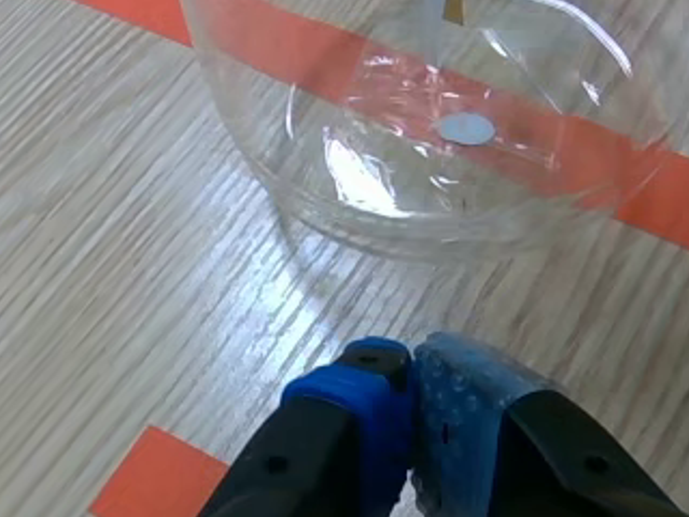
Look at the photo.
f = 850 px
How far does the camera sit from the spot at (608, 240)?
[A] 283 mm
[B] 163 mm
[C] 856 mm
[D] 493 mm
B
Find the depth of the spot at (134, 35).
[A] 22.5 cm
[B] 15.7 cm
A
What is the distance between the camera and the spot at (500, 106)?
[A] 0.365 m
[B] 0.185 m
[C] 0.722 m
B
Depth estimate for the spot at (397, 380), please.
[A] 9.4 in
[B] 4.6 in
B
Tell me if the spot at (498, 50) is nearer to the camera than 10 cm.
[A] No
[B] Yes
A
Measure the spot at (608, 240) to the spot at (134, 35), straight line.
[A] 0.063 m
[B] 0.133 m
B
